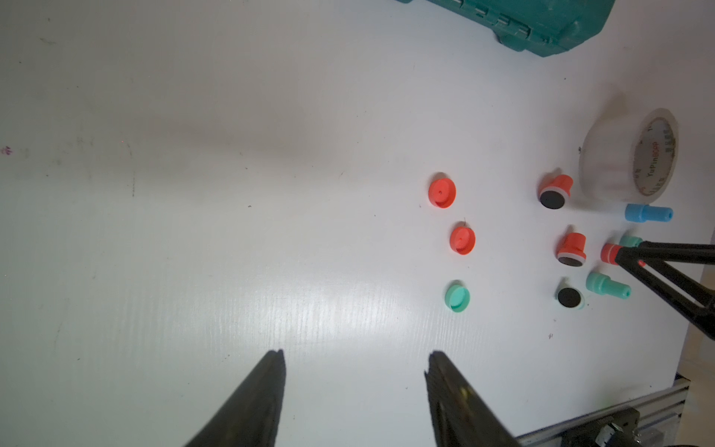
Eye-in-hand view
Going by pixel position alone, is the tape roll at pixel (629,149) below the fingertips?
Nope.
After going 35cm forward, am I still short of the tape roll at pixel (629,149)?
Nope.
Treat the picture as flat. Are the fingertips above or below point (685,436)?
Above.
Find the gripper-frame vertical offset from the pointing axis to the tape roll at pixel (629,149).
Up by 3.4cm.
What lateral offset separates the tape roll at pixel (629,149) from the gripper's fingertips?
Right by 29.0cm.
